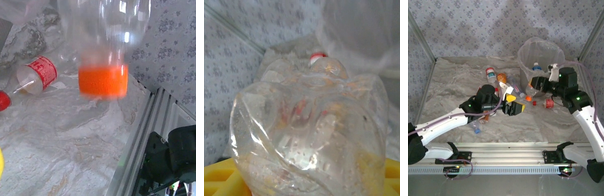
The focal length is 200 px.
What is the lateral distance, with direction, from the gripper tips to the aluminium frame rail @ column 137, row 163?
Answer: Right: 8.1 cm.
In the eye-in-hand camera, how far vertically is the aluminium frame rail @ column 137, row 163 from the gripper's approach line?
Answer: Down: 28.3 cm.
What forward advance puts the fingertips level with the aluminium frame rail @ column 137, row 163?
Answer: 25.4 cm.
